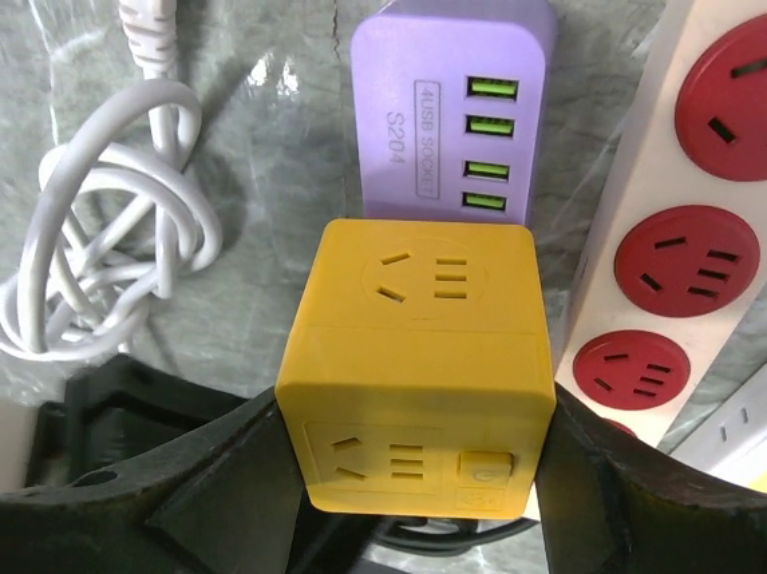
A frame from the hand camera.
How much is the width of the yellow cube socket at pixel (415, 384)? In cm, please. approximately 5.7 cm
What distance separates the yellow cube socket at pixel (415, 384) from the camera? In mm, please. approximately 106 mm
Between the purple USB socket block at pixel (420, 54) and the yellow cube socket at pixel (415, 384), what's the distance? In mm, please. approximately 75 mm
